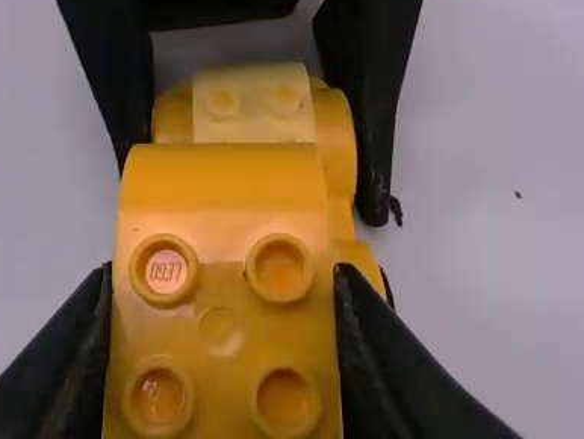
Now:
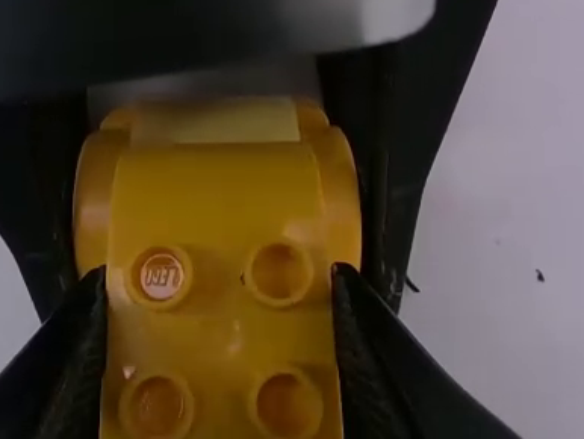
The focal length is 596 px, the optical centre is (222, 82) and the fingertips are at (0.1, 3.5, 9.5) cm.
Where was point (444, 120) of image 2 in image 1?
[405, 53]
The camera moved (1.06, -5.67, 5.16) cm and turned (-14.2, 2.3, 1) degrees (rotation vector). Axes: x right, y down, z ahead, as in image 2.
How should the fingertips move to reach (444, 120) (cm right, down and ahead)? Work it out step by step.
Same point in image 1: (405, 53)
Lens distortion: small
With the camera's turn undone = (405, 53) rotated by (14.2, -2.3, -1) degrees = (385, -102)
Disparity in y = -102 - 120 = -222 px
Pixels from centre = -102 - 82 = -184 px
Depth = (focal length * move down - pixels from centre * move ahead) / disparity = (596 * (-5.67) - (-184) * 5.16) / (-222) = (-3379.32 - (-949.44)) / (-222) = -2429.88 / (-222) = 10.9 cm
Right of the camera = (x - centre x) * depth / focal length = (444 - 222) * 10.9 / 596 = 4.1 cm
Down from the camera = (y - centre y) * depth / focal length = (120 - 82) * 10.9 / 596 = 0.7 cm
Offset = (right, down, depth) - fingertips = (4.1, 0.7, 10.9) - (0.1, 3.5, 9.5) = (4.0, -2.8, 1.4) cm
Between the fingers? no
